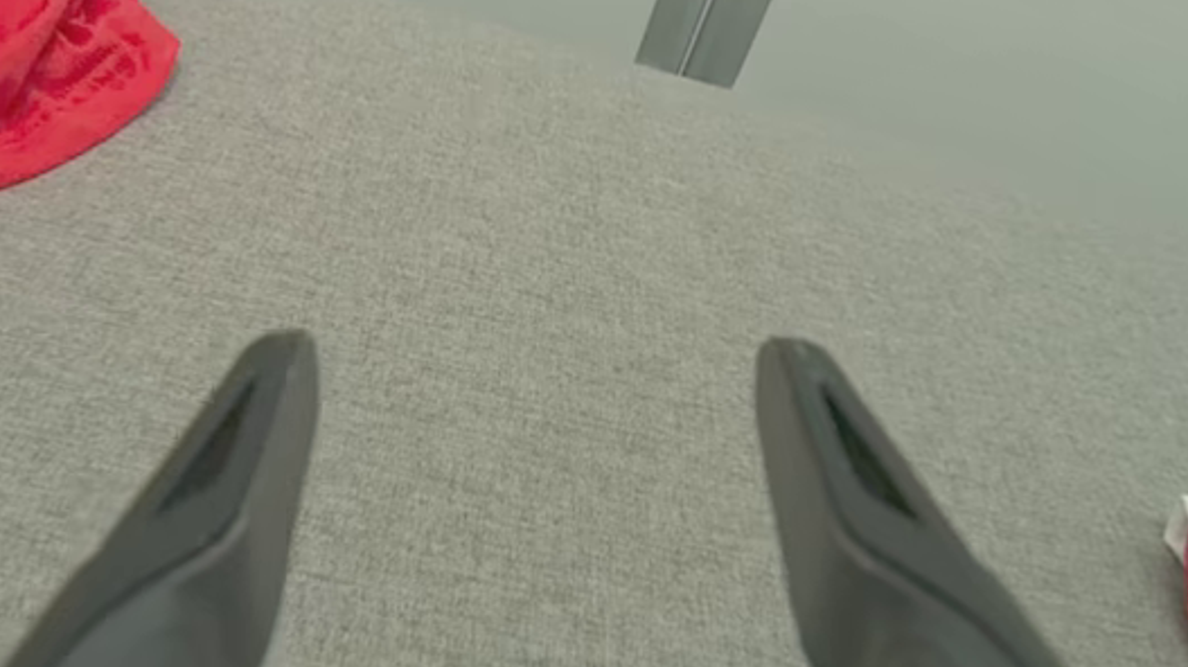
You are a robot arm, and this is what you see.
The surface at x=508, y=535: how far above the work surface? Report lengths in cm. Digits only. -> 0.0
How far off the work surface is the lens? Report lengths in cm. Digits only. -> 17.5
